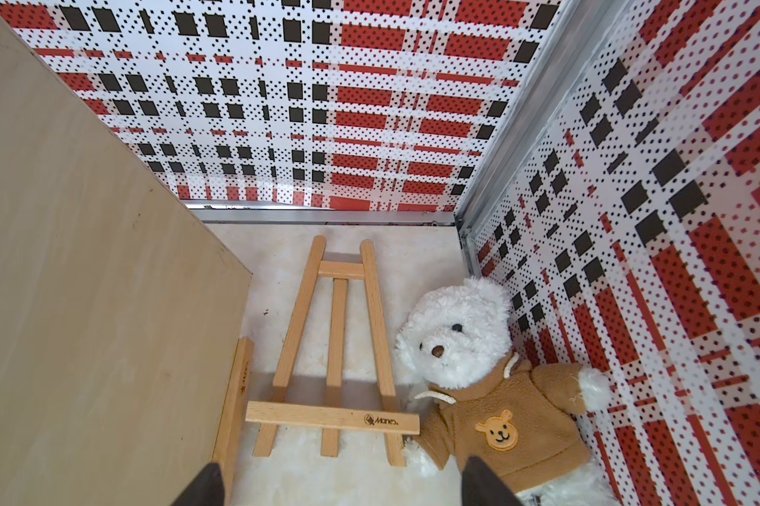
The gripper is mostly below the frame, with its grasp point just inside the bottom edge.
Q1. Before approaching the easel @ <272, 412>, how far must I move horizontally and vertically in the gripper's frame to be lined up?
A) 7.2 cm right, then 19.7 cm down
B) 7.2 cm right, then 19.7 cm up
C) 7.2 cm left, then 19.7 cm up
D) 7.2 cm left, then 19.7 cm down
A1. D

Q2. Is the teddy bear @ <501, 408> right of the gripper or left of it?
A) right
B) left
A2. A

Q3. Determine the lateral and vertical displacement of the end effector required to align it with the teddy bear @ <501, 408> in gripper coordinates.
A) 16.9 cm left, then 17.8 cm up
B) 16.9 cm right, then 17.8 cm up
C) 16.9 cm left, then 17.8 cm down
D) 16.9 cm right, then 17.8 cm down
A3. D

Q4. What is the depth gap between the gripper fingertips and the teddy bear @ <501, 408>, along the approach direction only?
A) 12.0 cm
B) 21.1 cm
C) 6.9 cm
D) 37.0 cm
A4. B

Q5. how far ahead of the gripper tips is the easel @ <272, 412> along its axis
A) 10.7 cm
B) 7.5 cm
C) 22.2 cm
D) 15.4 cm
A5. C

